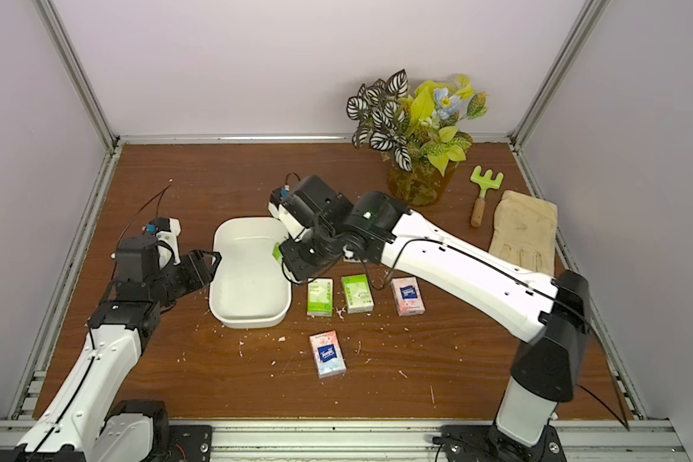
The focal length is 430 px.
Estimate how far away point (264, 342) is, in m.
0.87
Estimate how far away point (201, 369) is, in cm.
84.2
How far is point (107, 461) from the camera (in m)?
0.53
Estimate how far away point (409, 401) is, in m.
0.80
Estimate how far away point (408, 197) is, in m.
1.08
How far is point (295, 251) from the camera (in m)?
0.67
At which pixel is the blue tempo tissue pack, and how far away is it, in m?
(329, 357), 0.825 m
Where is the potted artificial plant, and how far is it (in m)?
(420, 136), 0.932 m
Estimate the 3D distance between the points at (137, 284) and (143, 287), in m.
0.009
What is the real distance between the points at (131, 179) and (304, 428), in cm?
74.2
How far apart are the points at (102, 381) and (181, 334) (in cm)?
40.1
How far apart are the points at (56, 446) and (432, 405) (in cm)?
63.8
